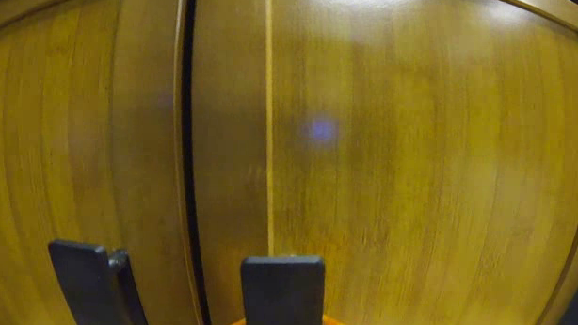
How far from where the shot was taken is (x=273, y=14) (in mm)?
126

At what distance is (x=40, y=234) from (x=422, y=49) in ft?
0.815

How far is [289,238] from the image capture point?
0.462 ft

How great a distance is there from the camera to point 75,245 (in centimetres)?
9.6

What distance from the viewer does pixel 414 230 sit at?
0.141 meters

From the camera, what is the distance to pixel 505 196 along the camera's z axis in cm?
13.9

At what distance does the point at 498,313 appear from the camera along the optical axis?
5.92 inches

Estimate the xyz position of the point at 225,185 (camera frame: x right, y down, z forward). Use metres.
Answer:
(-0.027, 0.011, 0.126)

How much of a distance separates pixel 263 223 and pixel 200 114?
6.0 cm

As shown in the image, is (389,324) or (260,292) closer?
(260,292)

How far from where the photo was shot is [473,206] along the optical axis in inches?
5.51

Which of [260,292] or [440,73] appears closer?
[260,292]

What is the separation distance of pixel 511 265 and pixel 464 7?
179mm

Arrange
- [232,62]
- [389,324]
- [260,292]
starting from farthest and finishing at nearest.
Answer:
[389,324] → [232,62] → [260,292]

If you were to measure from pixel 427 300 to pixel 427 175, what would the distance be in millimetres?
86

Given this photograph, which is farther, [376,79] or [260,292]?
[376,79]

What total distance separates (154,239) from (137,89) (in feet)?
0.264

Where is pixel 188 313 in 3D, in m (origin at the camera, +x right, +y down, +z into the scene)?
(-0.053, 0.090, 0.135)

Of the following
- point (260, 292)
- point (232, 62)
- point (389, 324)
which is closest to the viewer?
point (260, 292)

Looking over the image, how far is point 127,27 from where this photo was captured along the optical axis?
0.382 ft

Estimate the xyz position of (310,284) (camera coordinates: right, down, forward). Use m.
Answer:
(0.008, 0.047, 0.095)

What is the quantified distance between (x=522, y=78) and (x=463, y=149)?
0.068 metres

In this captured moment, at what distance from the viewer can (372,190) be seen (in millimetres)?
138
